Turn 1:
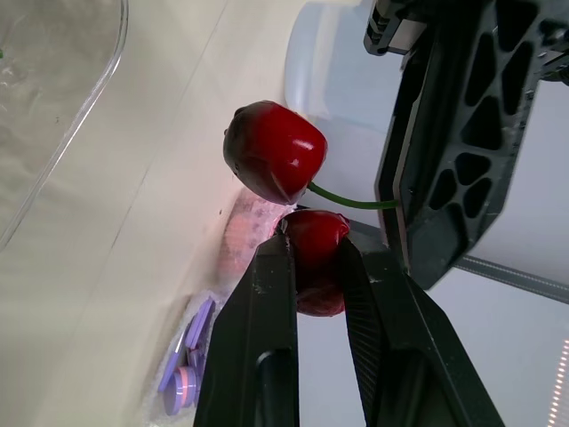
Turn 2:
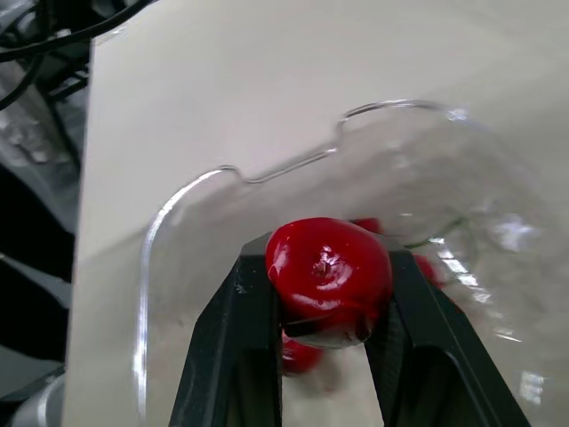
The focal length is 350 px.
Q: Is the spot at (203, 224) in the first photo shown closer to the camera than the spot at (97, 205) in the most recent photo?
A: no
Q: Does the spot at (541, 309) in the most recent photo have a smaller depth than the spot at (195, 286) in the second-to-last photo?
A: yes
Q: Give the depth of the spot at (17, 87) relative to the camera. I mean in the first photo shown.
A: around 17.3 cm
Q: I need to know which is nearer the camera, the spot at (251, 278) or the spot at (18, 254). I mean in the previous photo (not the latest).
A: the spot at (251, 278)
